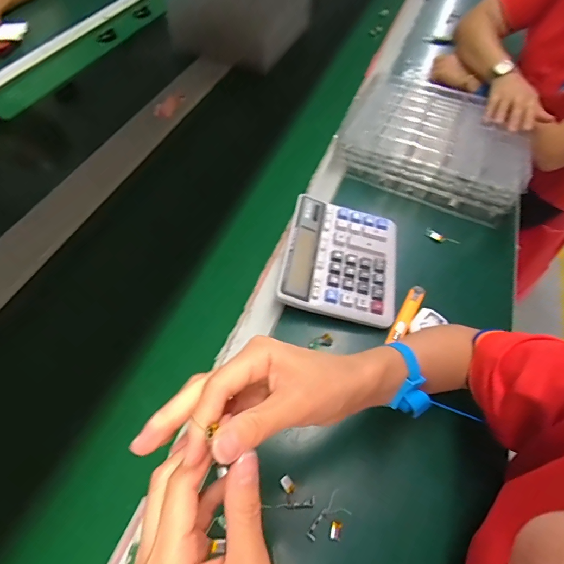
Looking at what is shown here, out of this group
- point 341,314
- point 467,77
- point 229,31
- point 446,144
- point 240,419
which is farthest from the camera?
point 229,31

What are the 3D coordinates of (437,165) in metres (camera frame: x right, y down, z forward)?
(0.241, -0.180, 0.572)

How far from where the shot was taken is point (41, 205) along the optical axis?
0.574m

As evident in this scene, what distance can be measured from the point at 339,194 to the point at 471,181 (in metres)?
0.219

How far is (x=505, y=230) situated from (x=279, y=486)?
0.513 metres

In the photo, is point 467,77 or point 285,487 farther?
point 467,77

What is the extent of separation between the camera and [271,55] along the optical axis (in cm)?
79.1

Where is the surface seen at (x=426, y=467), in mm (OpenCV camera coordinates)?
(150, 192, 381)

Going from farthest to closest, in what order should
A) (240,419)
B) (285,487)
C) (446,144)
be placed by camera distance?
(446,144), (285,487), (240,419)

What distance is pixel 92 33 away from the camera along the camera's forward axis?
924 mm

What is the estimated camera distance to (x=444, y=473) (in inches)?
14.80

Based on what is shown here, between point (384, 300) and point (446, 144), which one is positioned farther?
point (446, 144)

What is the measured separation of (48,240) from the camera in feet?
1.931

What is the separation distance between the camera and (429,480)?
37.8 cm

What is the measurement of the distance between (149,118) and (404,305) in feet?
1.887

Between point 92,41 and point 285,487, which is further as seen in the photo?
point 92,41

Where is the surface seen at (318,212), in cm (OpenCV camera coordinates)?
(5.5, -10.4, 55.2)

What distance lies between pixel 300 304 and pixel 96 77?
87.0cm

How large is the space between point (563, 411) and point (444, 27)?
1288 mm

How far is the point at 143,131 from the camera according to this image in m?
0.688

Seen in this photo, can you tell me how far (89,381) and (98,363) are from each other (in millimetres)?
33

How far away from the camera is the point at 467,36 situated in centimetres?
82.2

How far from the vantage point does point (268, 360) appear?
23.7cm
